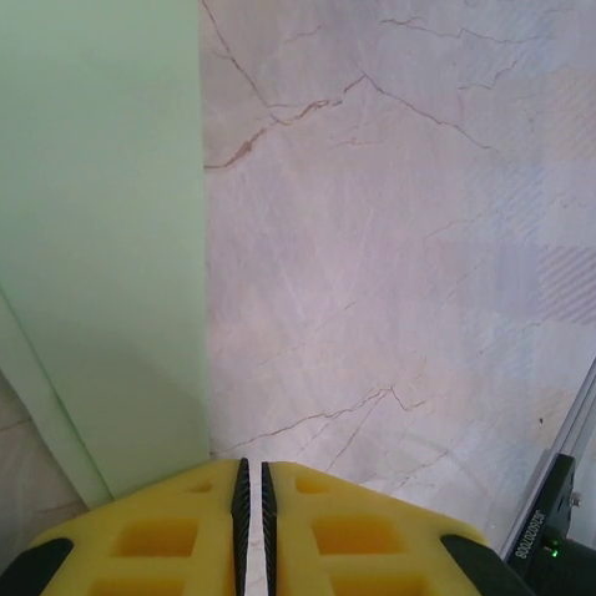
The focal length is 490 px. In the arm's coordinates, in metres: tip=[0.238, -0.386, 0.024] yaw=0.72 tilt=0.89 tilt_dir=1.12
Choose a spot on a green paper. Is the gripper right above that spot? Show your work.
Green paper: at (52, 111)
Where the gripper would land: (227, 474)
Offset right in the picture: about -0.032 m
Offset up in the picture: about 0.063 m
Picture right, in the arm's axes = (cos(yaw), sin(yaw)) = (cos(0.72), sin(0.72)) = (0.752, 0.659)
Picture up, in the arm's axes = (-sin(yaw), cos(yaw)) = (-0.659, 0.752)
Move = offset right * picture right + offset up * picture up = -0.032 * (0.752, 0.659) + 0.063 * (-0.659, 0.752) = (-0.066, 0.026) m
New position = tip + move = (0.238, -0.386) + (-0.066, 0.026) = (0.172, -0.360) m
Length of the move = sqrt((-0.066)^2 + 0.026^2) = 0.071 m
Lined up (within 0.02 m)? 0.071 >= 0.02, so no
